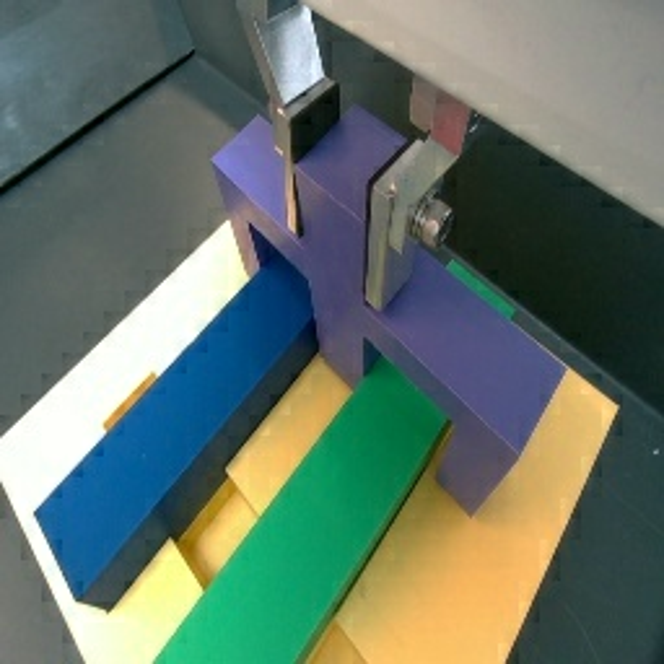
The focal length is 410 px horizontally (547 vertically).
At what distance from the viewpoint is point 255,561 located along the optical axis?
0.507 ft

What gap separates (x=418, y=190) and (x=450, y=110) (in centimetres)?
1.7

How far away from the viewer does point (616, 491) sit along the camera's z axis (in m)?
0.237

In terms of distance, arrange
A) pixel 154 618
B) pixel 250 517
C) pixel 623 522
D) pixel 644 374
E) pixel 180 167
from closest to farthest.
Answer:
1. pixel 154 618
2. pixel 250 517
3. pixel 623 522
4. pixel 644 374
5. pixel 180 167

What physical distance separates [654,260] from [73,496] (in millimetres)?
301

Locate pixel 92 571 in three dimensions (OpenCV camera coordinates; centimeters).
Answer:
(-8.9, 7.0, 15.4)

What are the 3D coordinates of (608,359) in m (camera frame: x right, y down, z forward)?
(0.187, 0.014, 0.264)

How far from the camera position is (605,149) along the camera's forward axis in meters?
0.062

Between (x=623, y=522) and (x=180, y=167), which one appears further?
(x=180, y=167)

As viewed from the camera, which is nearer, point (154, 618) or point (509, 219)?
point (154, 618)

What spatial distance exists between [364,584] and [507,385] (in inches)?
3.55

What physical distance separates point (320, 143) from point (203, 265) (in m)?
0.133

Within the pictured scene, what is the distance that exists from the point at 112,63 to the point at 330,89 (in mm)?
380

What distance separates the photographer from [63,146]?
1.290 feet

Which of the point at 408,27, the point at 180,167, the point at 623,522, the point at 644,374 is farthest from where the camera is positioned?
the point at 180,167

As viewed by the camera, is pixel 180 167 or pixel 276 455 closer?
pixel 276 455

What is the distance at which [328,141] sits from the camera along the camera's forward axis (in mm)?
141

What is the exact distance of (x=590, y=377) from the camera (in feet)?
0.879

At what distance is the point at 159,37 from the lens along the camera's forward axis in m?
0.430

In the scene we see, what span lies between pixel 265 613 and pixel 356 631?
42 millimetres

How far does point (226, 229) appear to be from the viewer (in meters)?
0.262

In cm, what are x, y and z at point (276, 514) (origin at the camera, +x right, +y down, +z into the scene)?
(-1.9, 5.5, 16.2)

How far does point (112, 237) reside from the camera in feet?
1.112
